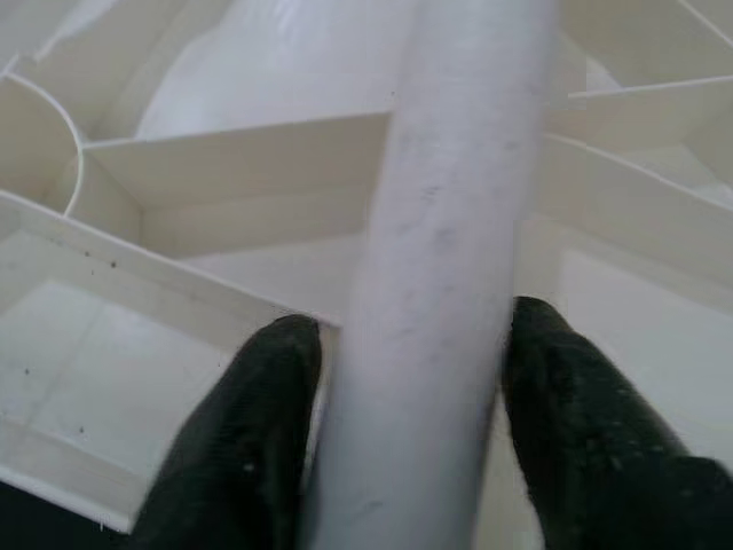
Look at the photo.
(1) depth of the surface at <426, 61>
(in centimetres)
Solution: 9.4 centimetres from the camera.
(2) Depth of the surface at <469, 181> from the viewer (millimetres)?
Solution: 86 millimetres or so.
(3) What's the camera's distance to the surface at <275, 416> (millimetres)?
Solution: Looks like 68 millimetres.
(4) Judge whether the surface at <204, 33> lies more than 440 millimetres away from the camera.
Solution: No.
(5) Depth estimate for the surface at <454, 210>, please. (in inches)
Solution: About 3.3 inches.
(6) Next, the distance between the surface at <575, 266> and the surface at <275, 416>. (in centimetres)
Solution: My estimate is 11.6 centimetres.
